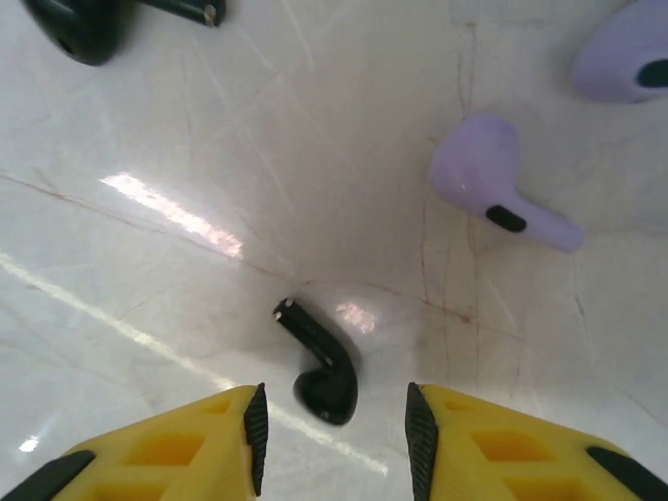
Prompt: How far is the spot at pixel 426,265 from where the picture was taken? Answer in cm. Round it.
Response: approx. 9 cm

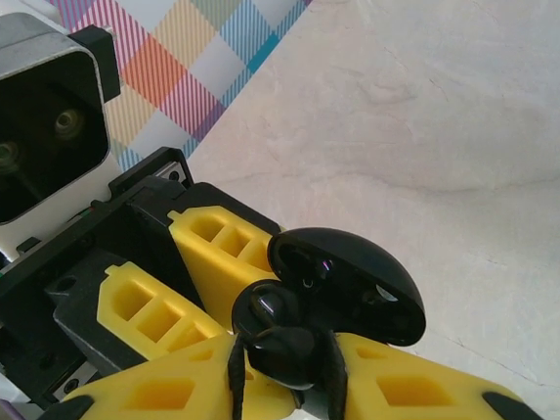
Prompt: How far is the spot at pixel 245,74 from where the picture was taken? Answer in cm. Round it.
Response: approx. 76 cm

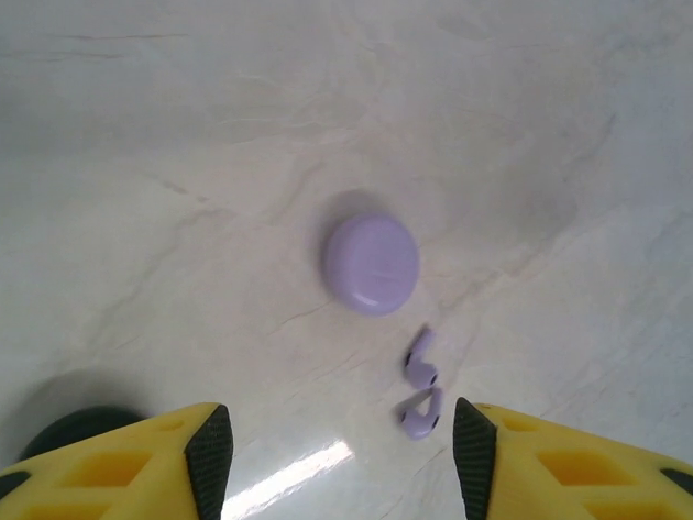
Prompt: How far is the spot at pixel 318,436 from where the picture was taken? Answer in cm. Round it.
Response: approx. 21 cm

